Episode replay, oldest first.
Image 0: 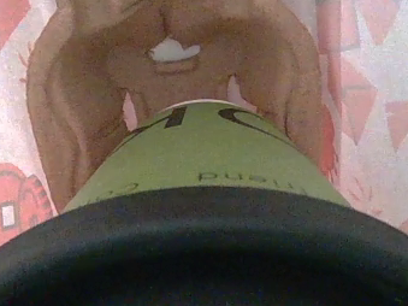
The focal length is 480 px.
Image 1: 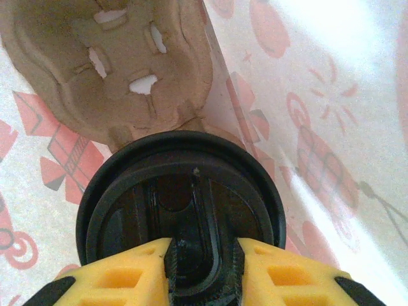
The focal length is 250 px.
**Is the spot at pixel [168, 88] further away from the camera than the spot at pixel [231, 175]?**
yes

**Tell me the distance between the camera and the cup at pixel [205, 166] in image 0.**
~8.3 centimetres

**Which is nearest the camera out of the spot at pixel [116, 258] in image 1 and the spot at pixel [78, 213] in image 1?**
the spot at pixel [116, 258] in image 1

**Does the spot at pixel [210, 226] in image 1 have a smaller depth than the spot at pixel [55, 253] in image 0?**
no

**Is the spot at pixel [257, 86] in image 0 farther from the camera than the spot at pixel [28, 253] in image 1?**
yes

